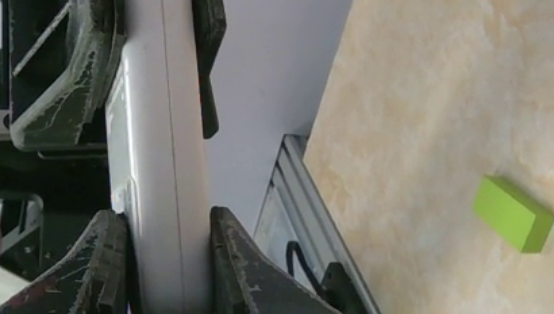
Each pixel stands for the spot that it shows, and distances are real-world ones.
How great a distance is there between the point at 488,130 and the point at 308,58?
0.32 meters

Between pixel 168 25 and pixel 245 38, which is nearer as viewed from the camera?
pixel 168 25

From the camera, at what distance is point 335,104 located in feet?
2.06

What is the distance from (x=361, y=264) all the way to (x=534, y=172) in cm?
22.0

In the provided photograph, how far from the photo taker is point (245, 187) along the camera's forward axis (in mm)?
785

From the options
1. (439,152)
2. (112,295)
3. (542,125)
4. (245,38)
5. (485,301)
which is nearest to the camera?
(112,295)

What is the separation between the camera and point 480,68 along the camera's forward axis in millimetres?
420

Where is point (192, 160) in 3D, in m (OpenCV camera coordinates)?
(-0.018, 0.001, 0.122)

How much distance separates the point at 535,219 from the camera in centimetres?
35.2

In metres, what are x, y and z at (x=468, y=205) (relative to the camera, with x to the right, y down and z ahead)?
(0.128, 0.032, 0.424)

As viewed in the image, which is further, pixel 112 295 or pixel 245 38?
pixel 245 38

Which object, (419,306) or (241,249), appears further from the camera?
(419,306)

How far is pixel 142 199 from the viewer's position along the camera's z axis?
0.12 meters

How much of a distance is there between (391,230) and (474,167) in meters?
0.12

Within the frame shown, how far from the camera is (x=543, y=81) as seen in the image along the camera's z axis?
0.37m

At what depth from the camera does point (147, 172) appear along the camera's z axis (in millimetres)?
120

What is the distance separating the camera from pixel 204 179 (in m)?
0.12

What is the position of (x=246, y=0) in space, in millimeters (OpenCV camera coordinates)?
(-35, -171, 637)

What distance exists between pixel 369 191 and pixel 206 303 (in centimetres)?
44.0

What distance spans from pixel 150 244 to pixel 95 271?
2.4 cm

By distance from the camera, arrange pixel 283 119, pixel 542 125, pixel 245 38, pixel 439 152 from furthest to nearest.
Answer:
pixel 283 119 → pixel 245 38 → pixel 439 152 → pixel 542 125

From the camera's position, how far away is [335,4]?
66.7 cm

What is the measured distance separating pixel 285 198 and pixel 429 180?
0.29 meters
